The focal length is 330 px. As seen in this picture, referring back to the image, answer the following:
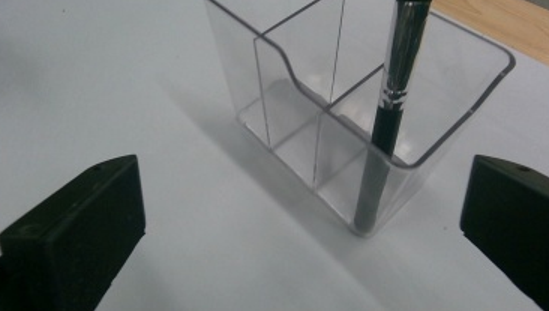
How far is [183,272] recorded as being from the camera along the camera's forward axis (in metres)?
0.188

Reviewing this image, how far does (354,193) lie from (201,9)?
24.8cm

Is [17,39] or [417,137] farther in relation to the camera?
[17,39]

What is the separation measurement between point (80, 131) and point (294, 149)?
0.171 meters

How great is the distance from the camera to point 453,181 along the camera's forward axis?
205 millimetres

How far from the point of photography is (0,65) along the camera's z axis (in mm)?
290

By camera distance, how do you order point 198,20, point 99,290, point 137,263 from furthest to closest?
point 198,20 → point 137,263 → point 99,290

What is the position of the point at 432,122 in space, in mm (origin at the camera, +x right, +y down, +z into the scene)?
(86, -18, 177)

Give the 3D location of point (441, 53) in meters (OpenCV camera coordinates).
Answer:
(0.074, -0.045, 0.144)

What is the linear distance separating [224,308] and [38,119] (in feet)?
0.691

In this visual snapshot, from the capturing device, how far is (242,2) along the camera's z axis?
17.6cm

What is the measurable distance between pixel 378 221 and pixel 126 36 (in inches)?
10.74

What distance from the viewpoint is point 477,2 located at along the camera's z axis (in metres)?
0.325

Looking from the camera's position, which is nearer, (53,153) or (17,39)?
(53,153)

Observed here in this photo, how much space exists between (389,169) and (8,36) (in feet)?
1.233

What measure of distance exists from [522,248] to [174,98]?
0.773ft

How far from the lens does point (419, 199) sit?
0.201 metres

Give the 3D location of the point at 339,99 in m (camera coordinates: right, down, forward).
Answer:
(0.029, -0.025, 0.144)

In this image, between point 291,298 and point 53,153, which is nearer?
point 291,298

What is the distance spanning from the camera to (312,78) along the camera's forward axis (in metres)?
0.212

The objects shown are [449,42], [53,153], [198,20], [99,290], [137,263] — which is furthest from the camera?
[198,20]

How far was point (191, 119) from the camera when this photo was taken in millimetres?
244

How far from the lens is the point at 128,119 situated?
24.9 cm
